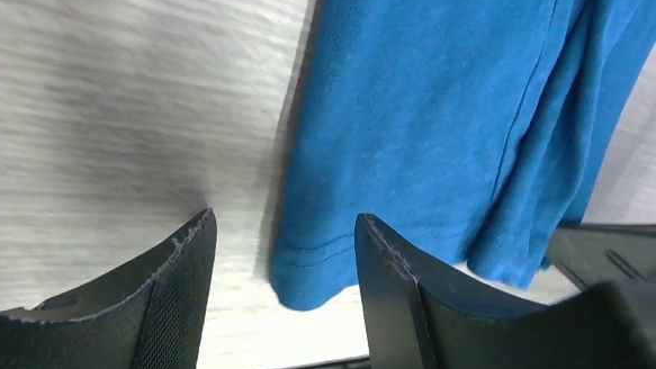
How far would my fingertips travel in a straight line to get to the blue cloth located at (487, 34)?
4.2 inches

